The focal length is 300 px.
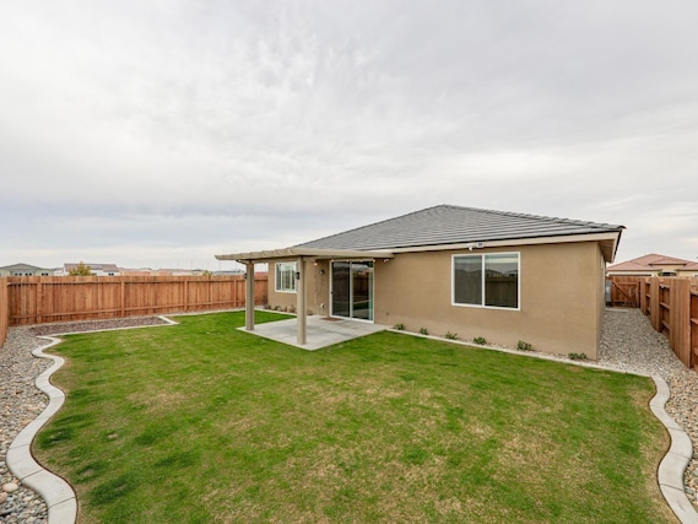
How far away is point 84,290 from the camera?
12.1 m

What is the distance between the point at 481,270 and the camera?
28.3 ft

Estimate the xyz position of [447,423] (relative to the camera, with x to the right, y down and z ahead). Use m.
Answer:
(1.34, 2.20, 4.08)

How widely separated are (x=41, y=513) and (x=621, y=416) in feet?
22.0

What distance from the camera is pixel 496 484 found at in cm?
289

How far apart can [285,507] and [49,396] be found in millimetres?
4935

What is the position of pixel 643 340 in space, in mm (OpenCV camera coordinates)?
(9232, 2482, 9378)

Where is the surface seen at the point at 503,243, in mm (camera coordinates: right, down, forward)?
(4147, -471, 8063)

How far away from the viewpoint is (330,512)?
2543 mm

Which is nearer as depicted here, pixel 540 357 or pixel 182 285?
pixel 540 357

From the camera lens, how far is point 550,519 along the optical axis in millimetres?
2450

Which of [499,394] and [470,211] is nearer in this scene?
[499,394]

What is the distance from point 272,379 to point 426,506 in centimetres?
386

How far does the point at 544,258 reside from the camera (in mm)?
7681

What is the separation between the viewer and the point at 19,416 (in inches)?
170

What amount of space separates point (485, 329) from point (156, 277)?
13.9 metres

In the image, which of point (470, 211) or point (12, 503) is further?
point (470, 211)

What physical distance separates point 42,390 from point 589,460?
8.08m

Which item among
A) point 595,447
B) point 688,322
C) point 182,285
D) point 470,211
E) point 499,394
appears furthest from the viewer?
point 182,285

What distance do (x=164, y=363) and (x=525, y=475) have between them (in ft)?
23.0

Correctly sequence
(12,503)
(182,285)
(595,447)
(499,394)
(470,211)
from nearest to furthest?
1. (12,503)
2. (595,447)
3. (499,394)
4. (470,211)
5. (182,285)

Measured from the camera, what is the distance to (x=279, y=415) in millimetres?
4374

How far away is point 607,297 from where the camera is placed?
1820cm
